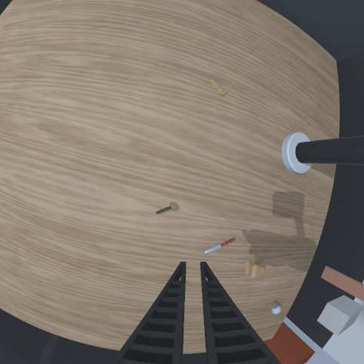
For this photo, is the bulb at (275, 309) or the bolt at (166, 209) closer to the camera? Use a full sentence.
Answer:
Of the two, the bulb at (275, 309) and the bolt at (166, 209), the one nearest the camera is the bolt.
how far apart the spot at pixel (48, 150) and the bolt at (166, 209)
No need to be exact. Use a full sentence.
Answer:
The real-world distance between the spot at pixel (48, 150) and the bolt at (166, 209) is approximately 23cm.
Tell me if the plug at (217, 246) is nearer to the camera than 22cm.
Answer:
No
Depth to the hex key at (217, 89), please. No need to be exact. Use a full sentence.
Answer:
The hex key at (217, 89) lies at roughly 29cm from the camera.
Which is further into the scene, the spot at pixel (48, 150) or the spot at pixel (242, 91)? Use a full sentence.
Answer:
Of the spot at pixel (48, 150) and the spot at pixel (242, 91), the camera is farther from the spot at pixel (242, 91).
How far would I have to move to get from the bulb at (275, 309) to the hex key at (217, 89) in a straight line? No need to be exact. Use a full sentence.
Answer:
Between the bulb at (275, 309) and the hex key at (217, 89), the distance is 53cm.
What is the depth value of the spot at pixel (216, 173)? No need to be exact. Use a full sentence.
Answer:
The distance from the camera to the spot at pixel (216, 173) comes out to 31cm.
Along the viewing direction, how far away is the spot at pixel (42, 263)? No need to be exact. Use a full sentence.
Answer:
The spot at pixel (42, 263) appears at a camera distance of 26cm.
